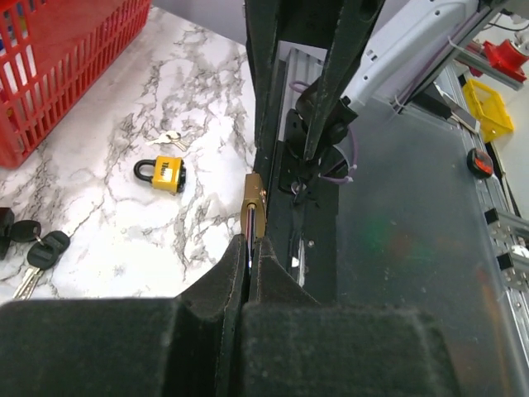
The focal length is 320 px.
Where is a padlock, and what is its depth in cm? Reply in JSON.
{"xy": [168, 178], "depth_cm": 44.1}
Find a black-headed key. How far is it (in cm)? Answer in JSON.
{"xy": [25, 231], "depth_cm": 35.0}
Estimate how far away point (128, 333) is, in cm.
3.2
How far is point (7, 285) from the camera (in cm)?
33.7
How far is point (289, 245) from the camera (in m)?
0.49
